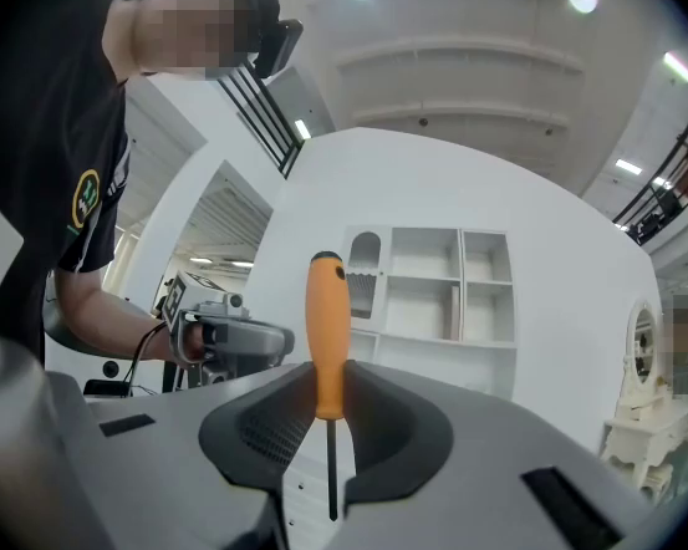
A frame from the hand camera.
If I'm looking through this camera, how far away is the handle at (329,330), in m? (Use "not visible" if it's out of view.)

0.1 m

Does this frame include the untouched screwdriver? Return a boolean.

False

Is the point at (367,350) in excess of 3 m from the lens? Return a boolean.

False

